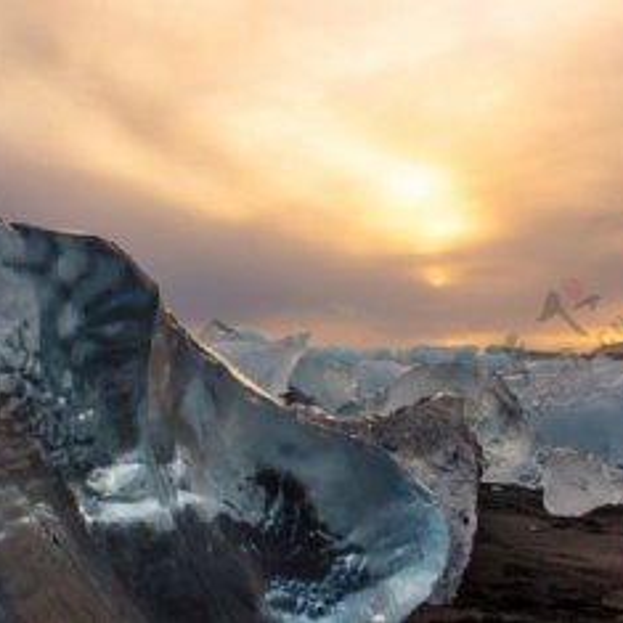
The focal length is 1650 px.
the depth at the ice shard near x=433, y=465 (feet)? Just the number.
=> 13.1
